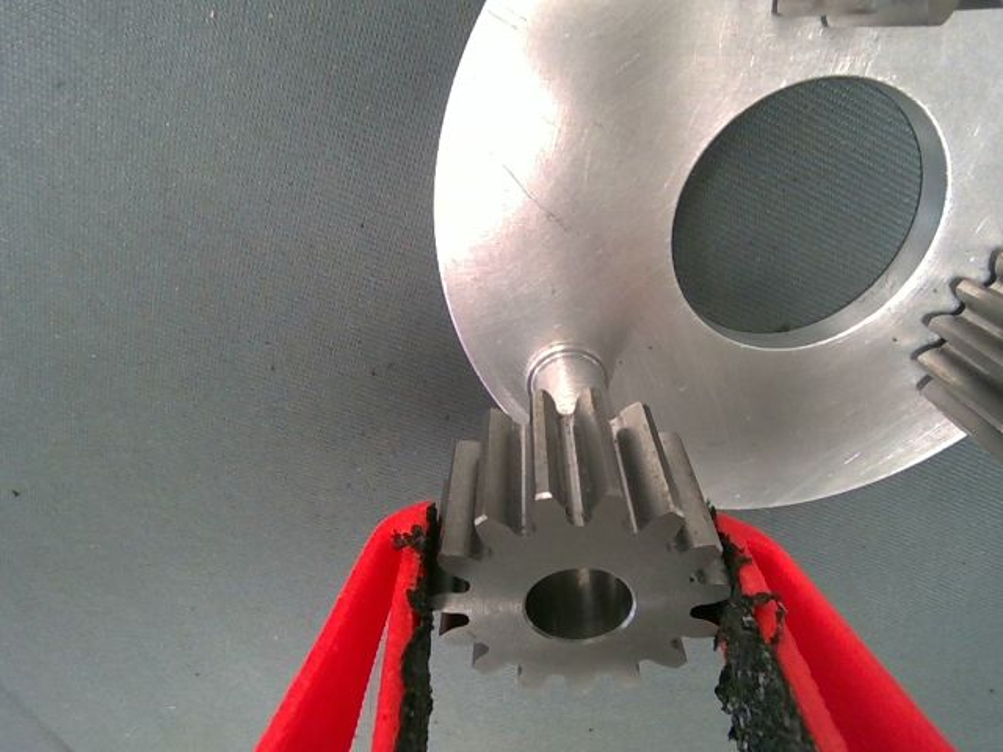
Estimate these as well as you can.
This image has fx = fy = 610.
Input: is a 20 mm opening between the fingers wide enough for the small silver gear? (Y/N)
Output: N.
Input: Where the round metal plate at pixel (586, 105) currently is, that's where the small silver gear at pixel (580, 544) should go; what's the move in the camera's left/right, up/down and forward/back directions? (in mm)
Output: Right by 4 mm / up by 68 mm / forward by 26 mm.
